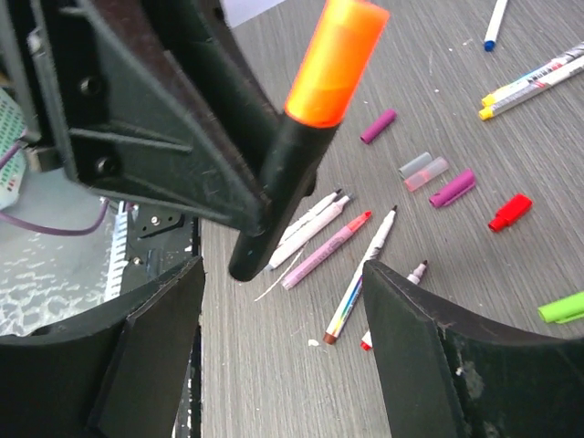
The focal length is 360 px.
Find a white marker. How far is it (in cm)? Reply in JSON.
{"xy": [333, 210], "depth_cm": 34.4}
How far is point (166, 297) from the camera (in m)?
0.105
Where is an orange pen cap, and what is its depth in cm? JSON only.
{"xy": [349, 27], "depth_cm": 8.7}
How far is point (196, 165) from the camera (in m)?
0.121
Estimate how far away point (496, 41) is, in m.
0.357
